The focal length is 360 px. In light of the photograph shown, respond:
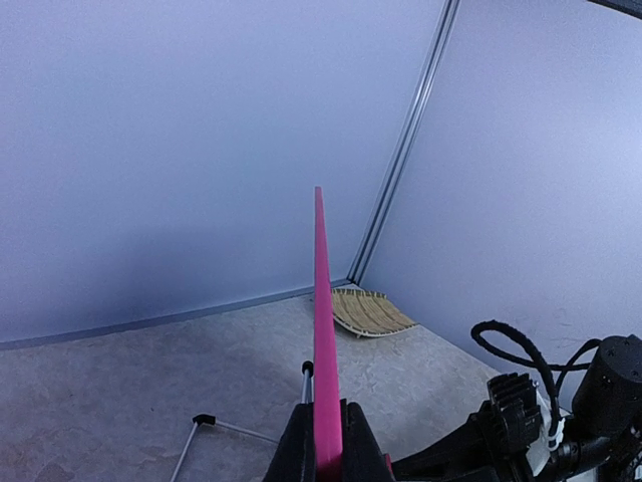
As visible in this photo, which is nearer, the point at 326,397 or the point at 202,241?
the point at 326,397

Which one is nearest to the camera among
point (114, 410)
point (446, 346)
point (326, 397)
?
point (326, 397)

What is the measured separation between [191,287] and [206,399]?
9.05 inches

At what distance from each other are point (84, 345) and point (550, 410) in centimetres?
50.5

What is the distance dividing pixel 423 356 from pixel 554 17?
0.84m

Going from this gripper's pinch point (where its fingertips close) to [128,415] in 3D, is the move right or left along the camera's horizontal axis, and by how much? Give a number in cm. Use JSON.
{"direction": "left", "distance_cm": 21.8}

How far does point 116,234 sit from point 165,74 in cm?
22.2

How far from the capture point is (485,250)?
78.2 cm

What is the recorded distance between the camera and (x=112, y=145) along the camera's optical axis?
0.38 m

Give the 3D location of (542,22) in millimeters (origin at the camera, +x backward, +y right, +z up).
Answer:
(-618, 526, 522)

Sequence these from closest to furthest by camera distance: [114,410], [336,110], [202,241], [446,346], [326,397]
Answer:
[326,397] → [114,410] → [202,241] → [336,110] → [446,346]

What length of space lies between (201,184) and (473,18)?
783 mm

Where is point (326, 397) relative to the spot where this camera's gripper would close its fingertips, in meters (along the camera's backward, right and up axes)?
(0.010, 0.000, 0.011)

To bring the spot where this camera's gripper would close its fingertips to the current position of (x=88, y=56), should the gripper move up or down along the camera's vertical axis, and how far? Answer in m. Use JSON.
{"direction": "up", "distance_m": 0.258}

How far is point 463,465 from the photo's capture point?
8.17 inches

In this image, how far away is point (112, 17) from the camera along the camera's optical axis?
0.975 feet

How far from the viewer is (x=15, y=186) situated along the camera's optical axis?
295 mm

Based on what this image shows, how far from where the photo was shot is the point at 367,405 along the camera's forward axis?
48.5 cm

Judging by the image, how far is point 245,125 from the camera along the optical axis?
0.52 m

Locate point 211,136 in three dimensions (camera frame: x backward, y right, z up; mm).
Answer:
(-482, -161, 153)

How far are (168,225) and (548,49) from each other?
0.88 m

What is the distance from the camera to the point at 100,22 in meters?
0.29

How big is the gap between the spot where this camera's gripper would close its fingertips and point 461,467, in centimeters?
18.9

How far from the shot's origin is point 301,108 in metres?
0.59

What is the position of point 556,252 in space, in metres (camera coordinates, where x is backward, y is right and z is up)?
(-0.672, 0.522, -0.024)

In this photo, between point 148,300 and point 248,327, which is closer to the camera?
point 148,300
